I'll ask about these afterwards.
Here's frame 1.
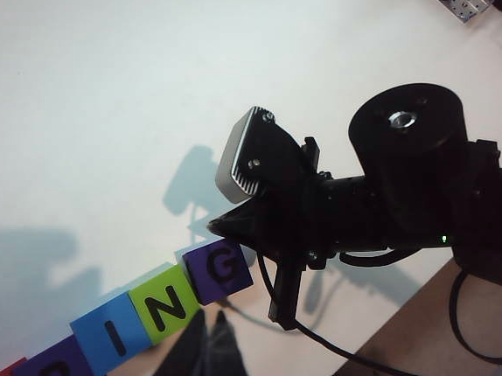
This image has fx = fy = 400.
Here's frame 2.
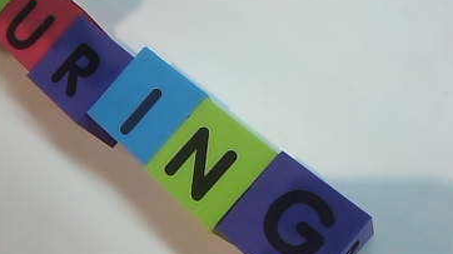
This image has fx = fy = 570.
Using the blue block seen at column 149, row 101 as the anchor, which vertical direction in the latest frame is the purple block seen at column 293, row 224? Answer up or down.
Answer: down
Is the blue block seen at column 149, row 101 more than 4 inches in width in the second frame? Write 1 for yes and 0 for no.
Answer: 0
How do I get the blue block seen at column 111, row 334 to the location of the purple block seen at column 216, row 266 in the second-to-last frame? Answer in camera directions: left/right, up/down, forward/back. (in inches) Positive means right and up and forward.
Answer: [+3.4, +1.9, +1.3]
